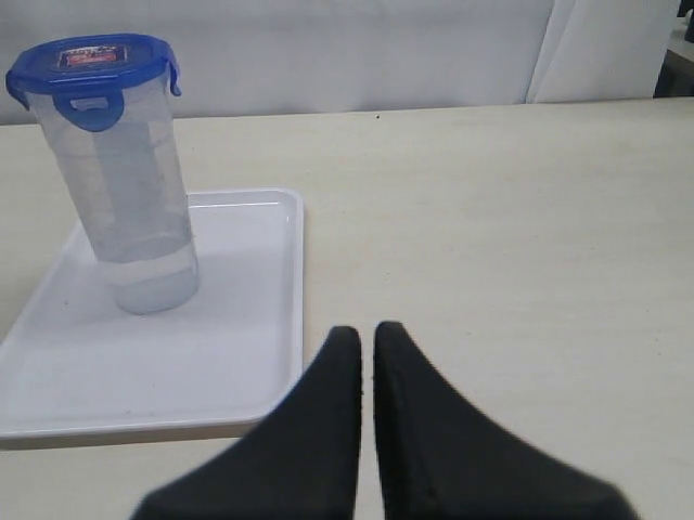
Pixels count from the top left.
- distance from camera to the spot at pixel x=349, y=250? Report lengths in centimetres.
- 45 centimetres
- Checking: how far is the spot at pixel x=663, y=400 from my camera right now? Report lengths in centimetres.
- 33 centimetres
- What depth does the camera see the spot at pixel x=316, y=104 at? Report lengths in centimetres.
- 70 centimetres
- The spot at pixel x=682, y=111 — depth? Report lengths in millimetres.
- 692 millimetres
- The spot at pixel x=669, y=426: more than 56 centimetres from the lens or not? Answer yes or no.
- No
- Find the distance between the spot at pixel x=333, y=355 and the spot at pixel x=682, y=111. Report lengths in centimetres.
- 76 centimetres
